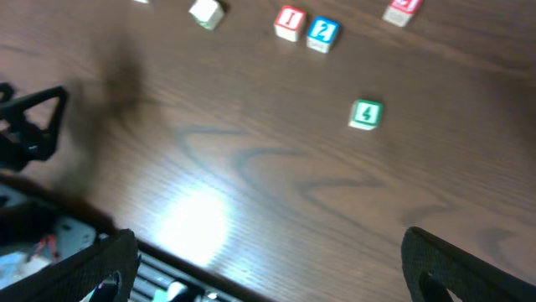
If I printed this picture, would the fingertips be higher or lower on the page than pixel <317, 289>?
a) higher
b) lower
a
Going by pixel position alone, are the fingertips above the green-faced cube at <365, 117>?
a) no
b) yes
a
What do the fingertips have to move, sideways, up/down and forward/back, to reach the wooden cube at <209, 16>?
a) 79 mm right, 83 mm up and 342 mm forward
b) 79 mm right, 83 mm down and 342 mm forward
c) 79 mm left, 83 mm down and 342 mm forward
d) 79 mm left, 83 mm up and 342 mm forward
d
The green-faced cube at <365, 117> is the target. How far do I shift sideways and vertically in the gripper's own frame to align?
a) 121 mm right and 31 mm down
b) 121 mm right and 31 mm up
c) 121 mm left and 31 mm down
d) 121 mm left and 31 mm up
a
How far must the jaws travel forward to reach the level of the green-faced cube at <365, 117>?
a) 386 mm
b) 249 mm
b
